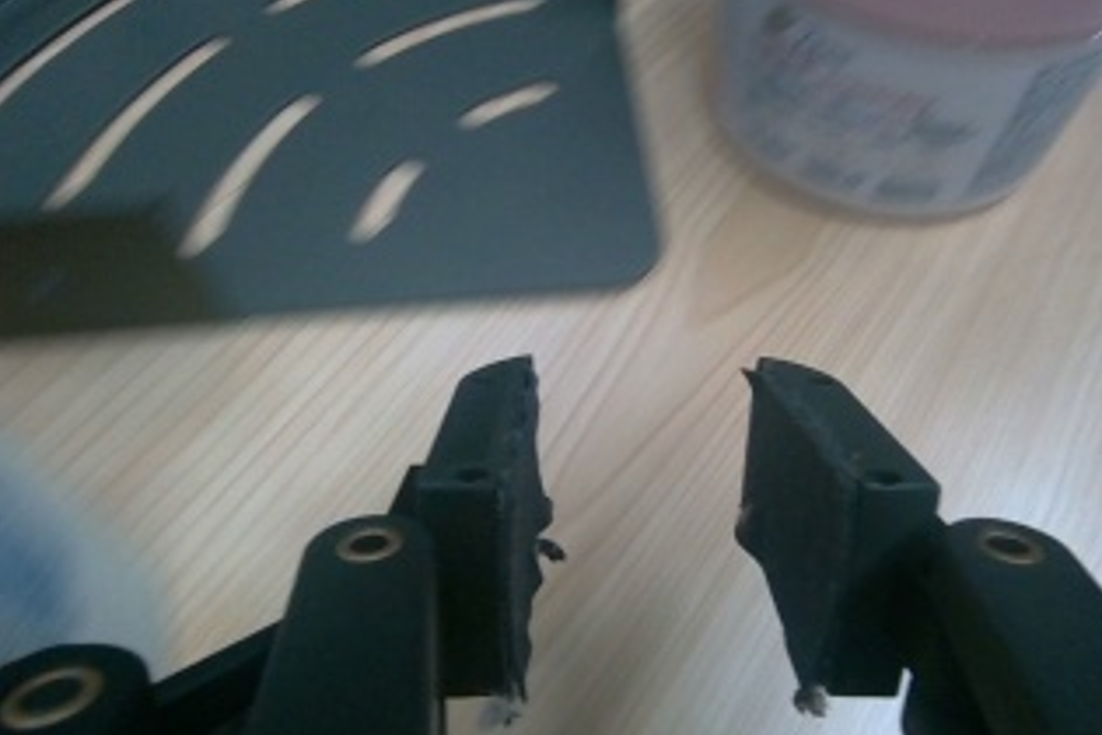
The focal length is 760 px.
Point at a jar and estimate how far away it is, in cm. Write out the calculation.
Pixel: (904, 89)
Edge pixels: (722, 98), (1079, 98)
Size in the image = 1079 - 722 = 357 px
Real size ≈ 7.9 cm
Distance = focal length × real size / size in the image = 760 × 7.9 / 357 = 16.8 cm
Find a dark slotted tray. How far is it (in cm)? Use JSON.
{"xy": [236, 82], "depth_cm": 21.3}
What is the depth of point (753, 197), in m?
0.193
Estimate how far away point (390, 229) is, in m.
0.186
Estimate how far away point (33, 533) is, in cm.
14.9
